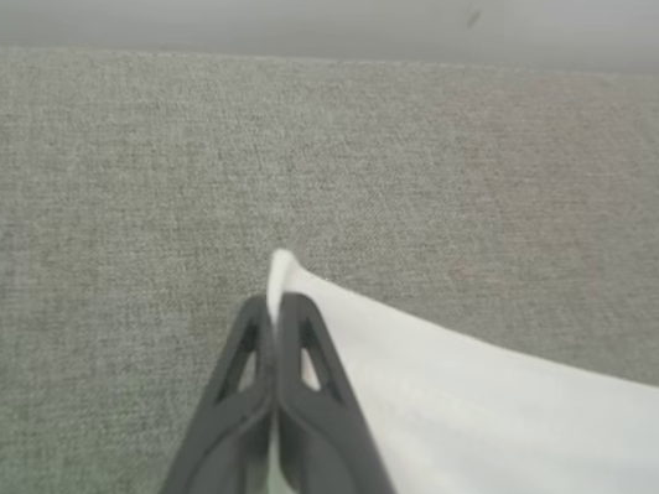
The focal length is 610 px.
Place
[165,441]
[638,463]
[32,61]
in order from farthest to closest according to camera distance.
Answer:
[32,61]
[638,463]
[165,441]

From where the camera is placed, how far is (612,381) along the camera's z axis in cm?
15.8

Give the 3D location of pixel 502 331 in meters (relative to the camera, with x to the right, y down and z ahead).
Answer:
(0.044, 0.022, 0.158)

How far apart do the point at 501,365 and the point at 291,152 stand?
80 millimetres

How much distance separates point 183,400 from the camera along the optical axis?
0.403 ft

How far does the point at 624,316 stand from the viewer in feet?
0.57

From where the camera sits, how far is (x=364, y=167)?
178 millimetres

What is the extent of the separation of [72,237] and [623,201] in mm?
168

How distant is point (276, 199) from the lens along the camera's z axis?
161 millimetres

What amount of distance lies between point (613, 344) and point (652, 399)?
0.02 metres

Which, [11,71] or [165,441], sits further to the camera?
[11,71]

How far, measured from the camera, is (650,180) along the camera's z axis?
213 mm

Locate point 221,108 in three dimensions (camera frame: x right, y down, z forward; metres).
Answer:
(-0.032, -0.040, 0.177)

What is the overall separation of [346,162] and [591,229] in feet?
0.26

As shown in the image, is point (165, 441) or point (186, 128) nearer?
point (165, 441)

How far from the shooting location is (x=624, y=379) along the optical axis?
0.529 feet

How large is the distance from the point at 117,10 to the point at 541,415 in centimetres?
26.7

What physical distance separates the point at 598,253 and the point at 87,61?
0.527 feet

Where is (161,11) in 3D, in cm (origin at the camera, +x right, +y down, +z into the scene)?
(-8.3, -11.7, 30.2)

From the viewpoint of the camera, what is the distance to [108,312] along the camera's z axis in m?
0.13

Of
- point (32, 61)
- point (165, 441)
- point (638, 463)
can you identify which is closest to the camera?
point (165, 441)

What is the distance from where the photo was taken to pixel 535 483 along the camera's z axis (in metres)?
0.14

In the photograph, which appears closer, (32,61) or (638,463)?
(638,463)
